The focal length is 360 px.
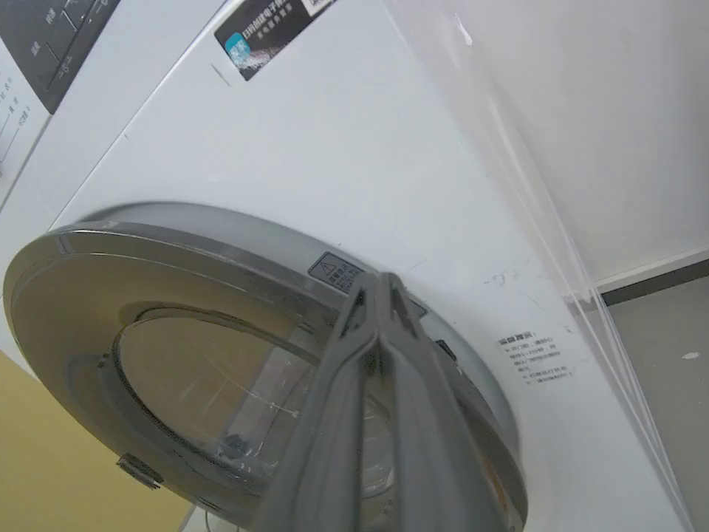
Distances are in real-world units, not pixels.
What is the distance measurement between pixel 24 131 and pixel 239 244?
0.643ft

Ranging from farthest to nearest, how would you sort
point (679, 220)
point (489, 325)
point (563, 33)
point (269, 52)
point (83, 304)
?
point (679, 220)
point (563, 33)
point (83, 304)
point (489, 325)
point (269, 52)

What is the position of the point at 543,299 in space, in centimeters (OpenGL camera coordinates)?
(10.5, -1.8, -19.6)

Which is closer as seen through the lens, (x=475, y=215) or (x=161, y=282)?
(x=475, y=215)

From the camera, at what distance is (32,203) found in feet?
0.936

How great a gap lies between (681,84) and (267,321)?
2.284ft

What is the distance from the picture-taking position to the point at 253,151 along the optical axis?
20.1cm

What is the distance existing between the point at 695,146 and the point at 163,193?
0.763 metres

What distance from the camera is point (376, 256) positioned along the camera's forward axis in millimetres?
212

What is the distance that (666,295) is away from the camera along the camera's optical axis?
68.2 centimetres

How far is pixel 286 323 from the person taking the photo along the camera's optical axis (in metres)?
0.197

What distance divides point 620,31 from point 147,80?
0.631 m

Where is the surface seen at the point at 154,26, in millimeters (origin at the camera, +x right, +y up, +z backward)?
(-101, 121, -183)

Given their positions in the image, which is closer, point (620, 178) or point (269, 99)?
point (269, 99)

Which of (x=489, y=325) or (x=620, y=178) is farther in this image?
(x=620, y=178)

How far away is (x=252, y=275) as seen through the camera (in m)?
0.185

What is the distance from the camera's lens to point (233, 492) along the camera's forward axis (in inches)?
18.00

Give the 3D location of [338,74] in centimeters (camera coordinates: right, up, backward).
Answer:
(-0.7, 8.8, -16.6)

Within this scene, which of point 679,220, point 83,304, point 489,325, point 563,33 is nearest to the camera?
point 489,325

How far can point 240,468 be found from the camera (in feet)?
1.491

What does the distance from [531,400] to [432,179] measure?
17.0cm

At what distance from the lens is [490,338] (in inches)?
8.61

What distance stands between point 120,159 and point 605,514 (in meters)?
0.485
